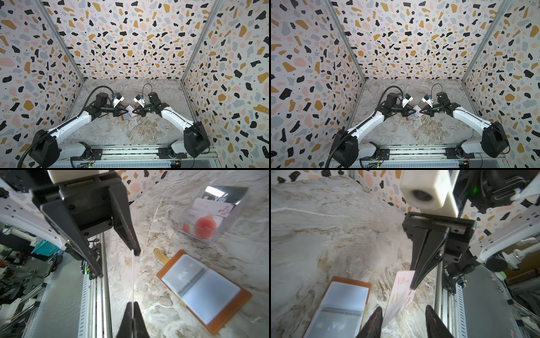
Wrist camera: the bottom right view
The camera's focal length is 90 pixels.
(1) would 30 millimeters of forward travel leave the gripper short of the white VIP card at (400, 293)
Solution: no
